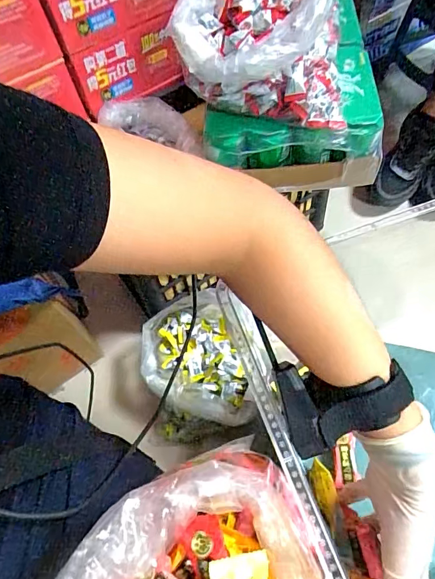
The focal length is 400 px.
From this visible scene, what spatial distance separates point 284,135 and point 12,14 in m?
0.45

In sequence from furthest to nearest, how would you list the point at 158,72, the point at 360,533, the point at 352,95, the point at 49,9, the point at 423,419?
1. the point at 158,72
2. the point at 49,9
3. the point at 352,95
4. the point at 360,533
5. the point at 423,419

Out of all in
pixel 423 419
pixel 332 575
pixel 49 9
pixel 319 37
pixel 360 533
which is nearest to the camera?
pixel 332 575

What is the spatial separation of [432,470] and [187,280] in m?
0.56

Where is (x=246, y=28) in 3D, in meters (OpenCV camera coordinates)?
(0.035, -0.314, 0.477)

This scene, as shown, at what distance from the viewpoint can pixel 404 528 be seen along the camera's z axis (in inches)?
11.06

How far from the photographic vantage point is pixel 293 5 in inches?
20.07

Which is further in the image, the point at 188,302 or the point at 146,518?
the point at 188,302

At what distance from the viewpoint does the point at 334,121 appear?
538 millimetres

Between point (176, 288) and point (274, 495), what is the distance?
0.55 meters

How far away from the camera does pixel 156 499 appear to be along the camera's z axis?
9.79 inches

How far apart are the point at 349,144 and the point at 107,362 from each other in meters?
0.61

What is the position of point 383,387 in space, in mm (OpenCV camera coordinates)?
(113, 67, 272)

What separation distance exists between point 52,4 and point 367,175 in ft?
1.82

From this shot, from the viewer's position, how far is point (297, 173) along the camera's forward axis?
0.61 m

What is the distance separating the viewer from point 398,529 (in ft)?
0.93

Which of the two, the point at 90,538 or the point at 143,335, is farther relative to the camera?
the point at 143,335

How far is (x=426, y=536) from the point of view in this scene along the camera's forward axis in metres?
0.28

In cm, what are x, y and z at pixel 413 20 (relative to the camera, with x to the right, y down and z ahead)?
(56.8, -78.4, 113.2)

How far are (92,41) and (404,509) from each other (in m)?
0.79

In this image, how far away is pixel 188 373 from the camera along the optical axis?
692mm

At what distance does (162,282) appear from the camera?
0.76m

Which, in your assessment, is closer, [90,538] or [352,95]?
[90,538]
